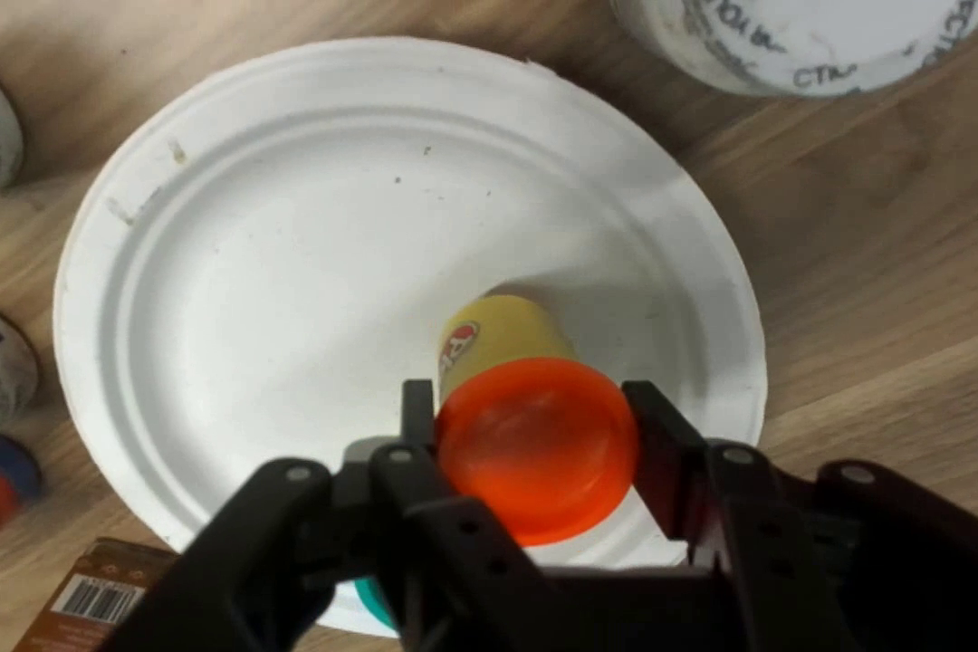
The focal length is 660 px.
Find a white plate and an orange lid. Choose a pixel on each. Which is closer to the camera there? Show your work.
White plate: pixel (375, 175), depth ≈ 18.8 cm
Orange lid: pixel (536, 422), depth ≈ 15.0 cm
Compare the depths: 15.0 < 18.8
Closer: orange lid
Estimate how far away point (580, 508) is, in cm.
15.2
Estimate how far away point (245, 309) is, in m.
0.215
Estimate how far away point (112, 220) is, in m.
0.186
